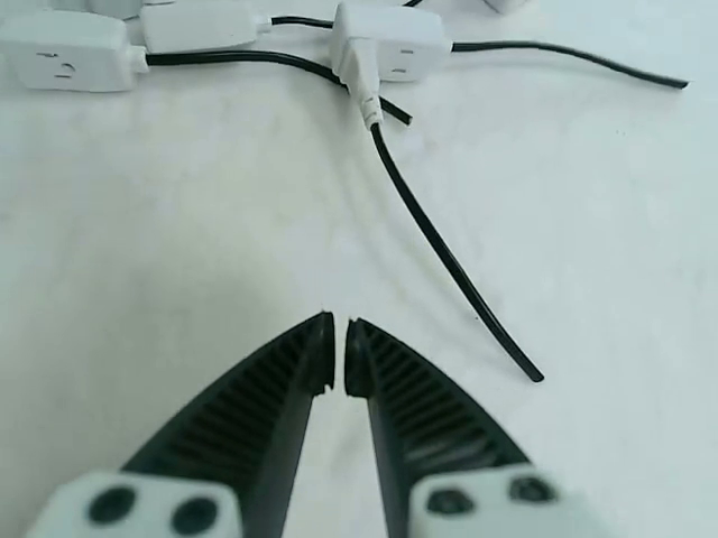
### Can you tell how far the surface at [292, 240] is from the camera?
22 centimeters

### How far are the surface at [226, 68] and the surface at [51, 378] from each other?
16 centimeters

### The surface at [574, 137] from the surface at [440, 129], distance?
7 centimeters

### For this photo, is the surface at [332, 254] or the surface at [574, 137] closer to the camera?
the surface at [332, 254]

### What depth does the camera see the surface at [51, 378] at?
19 centimeters

